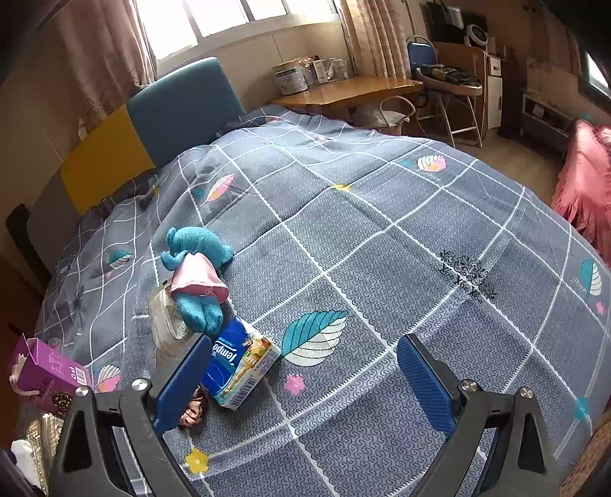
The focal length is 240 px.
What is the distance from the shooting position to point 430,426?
0.131 metres

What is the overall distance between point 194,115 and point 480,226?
87.8cm

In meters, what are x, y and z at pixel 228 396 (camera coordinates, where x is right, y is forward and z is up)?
(-0.064, 0.171, -0.109)

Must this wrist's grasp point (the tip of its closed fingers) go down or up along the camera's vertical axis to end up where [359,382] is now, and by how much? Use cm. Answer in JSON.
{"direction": "down", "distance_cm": 5.8}

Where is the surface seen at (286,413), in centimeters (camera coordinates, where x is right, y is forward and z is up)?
(-1.5, 17.3, -12.5)

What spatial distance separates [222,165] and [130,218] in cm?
36.1

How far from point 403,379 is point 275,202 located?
285 mm

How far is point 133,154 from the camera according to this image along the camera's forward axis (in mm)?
602

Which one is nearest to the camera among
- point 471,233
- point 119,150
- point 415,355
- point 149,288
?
point 415,355

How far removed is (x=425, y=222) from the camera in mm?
255

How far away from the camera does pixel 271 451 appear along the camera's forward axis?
0.150 m

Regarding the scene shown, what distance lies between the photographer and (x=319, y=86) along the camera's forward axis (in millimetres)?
884

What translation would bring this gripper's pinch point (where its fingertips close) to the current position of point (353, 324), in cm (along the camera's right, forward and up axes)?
(4.5, 7.9, -1.5)

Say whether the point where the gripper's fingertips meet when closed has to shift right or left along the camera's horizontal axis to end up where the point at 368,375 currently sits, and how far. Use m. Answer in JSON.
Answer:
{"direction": "right", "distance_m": 0.052}

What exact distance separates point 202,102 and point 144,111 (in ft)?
0.722

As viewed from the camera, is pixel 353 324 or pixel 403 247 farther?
pixel 403 247

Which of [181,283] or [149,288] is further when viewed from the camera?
[149,288]

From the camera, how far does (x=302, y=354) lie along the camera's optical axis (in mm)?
204

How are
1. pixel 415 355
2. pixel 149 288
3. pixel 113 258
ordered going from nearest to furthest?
1. pixel 415 355
2. pixel 149 288
3. pixel 113 258

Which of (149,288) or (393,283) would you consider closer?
(393,283)

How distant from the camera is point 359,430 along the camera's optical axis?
14.8 centimetres

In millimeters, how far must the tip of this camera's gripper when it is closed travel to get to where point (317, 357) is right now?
83

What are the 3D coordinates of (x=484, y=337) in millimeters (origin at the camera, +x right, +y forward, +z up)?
(161, 157, -62)

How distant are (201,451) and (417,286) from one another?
0.269 meters

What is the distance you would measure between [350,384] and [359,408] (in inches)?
0.89

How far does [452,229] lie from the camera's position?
0.237 meters

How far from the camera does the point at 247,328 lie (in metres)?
0.205
